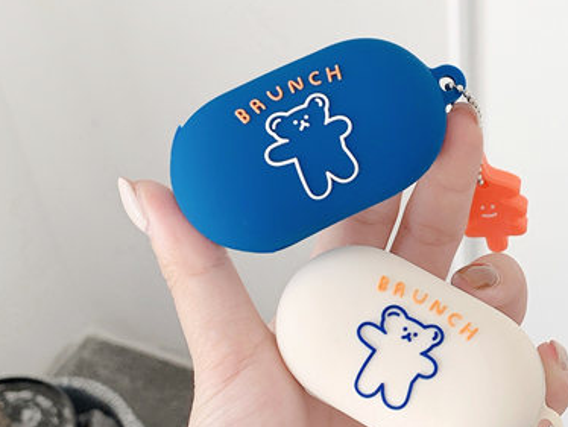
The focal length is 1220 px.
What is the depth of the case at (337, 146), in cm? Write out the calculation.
Edges: (180, 211), (463, 73)
Physical span ≈ 8.1 cm
Span in the image = √((463 - 180)² + (211 - 73)²) = 315 px
Depth = focal length × physical span / span in the image = 1220 × 8.1 / 315 = 31.4 cm
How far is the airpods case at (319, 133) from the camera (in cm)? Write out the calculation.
Edges: (179, 207), (461, 70)
Physical span ≈ 8.1 cm
Span in the image = √((461 - 179)² + (207 - 70)²) = 314 px
Depth = focal length × physical span / span in the image = 1220 × 8.1 / 314 = 31.5 cm
